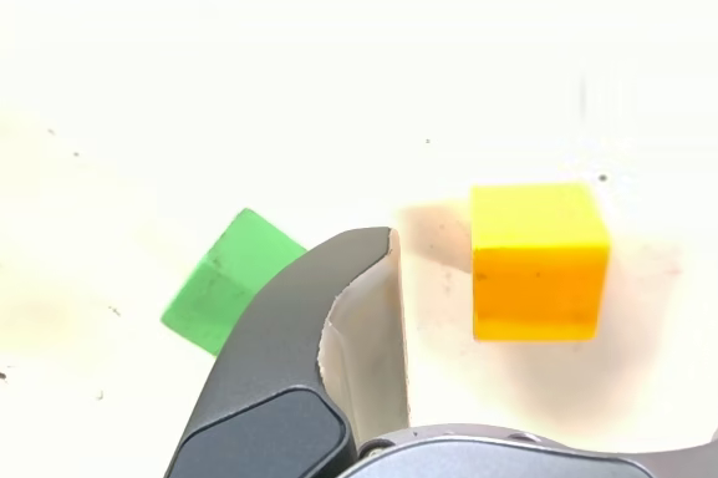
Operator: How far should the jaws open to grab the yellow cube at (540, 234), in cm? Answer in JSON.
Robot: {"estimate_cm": 4.0}
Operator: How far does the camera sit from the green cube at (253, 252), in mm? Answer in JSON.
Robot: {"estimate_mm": 180}
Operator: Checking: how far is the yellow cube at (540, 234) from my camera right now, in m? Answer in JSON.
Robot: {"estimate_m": 0.149}
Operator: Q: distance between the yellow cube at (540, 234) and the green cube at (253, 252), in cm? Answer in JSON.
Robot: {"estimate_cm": 10.2}
